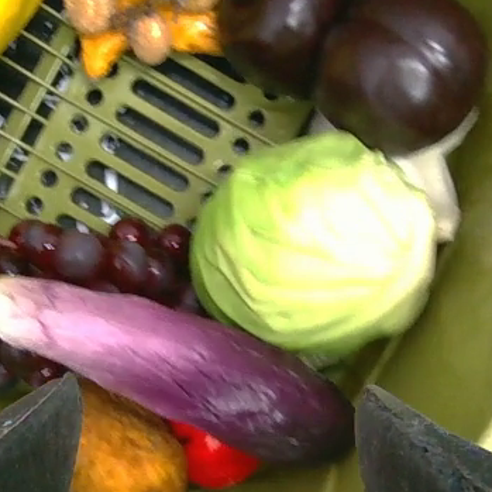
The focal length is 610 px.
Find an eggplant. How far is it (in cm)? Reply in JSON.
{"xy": [402, 72], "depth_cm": 21.6}
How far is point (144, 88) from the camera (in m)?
0.31
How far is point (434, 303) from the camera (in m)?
0.25
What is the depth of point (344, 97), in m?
0.23
